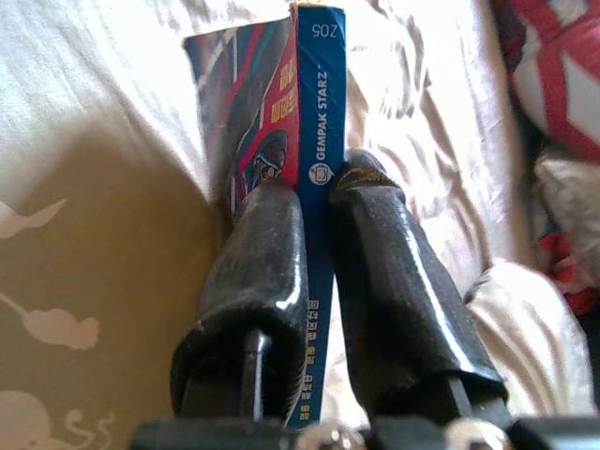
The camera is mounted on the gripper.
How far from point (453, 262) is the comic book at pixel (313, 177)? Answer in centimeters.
About 49.8 centimetres.
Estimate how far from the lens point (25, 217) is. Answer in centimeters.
About 14.9 centimetres.
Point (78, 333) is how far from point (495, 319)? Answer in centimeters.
About 47.4 centimetres.
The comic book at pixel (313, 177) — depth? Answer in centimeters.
About 8.4 centimetres.
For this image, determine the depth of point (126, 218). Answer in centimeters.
About 17.9 centimetres.
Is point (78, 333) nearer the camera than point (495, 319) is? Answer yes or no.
Yes.
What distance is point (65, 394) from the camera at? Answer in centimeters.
About 15.3 centimetres.
